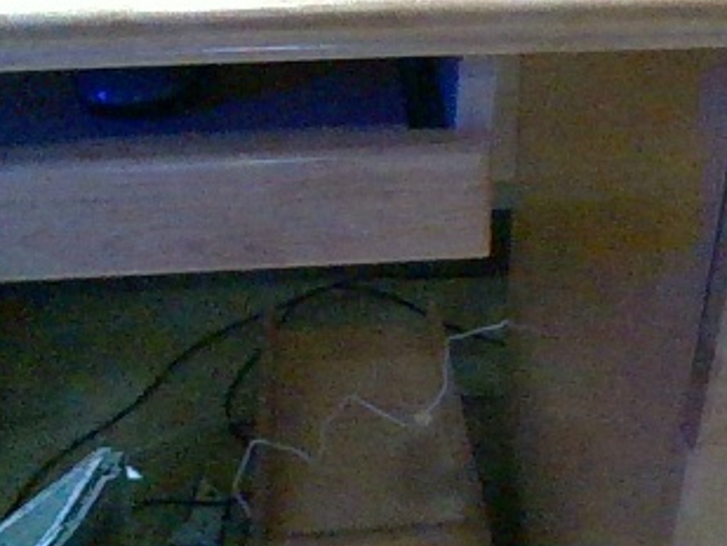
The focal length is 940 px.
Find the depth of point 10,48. 31.1 centimetres
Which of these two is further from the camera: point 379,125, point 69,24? point 379,125
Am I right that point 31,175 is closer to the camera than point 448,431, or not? yes
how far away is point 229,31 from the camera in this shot 31.0 centimetres
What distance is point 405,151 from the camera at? 34.3 centimetres
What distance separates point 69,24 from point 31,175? 6.1 centimetres
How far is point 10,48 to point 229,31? 7.1 centimetres
